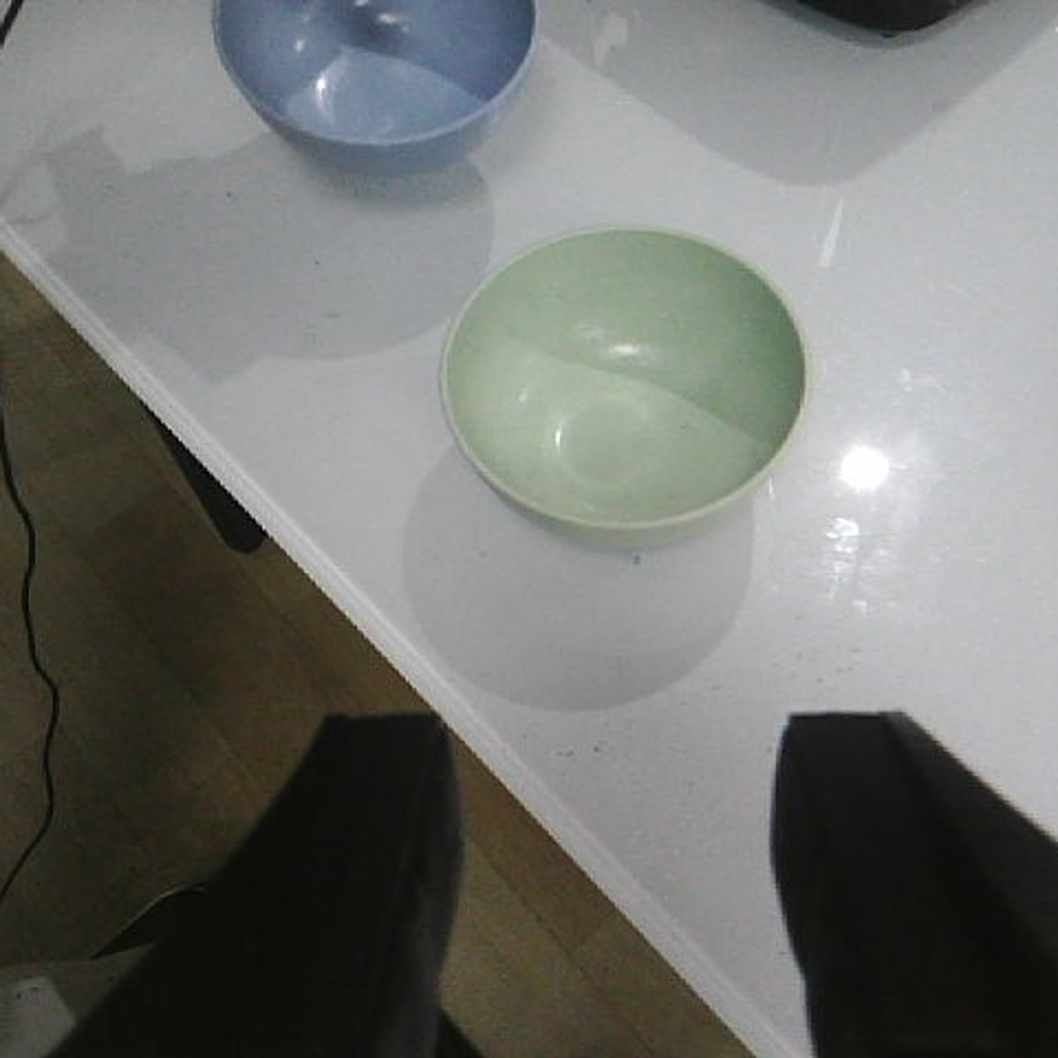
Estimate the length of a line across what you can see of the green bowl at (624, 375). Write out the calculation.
Actual size ≈ 12.7 cm
Opposite edges: (484, 287), (764, 474)
Apparent size = √((764 − 484)² + (474 − 287)²) = 337 px
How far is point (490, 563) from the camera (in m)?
0.42
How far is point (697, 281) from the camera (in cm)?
42.6
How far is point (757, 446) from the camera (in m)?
0.41
